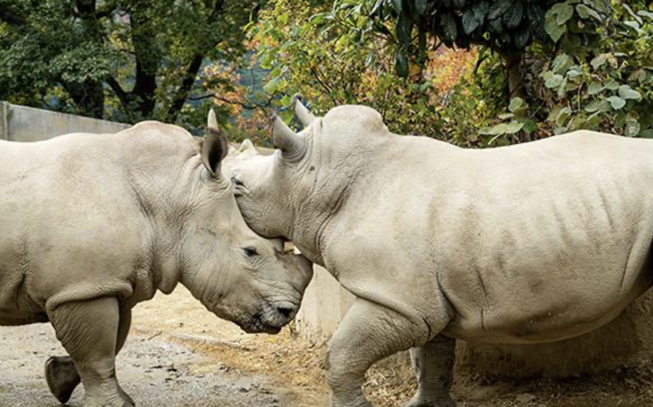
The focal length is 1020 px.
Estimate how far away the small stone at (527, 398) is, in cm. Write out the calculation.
Endpoints: (515, 399), (536, 396)
Real size ≈ 12.0 cm
Size in the image = √((536 − 515)² + (399 − 396)²) = 21 px
Distance = focal length × real size ÷ size in the image = 1020 × 12.0 ÷ 21 = 582.9 cm
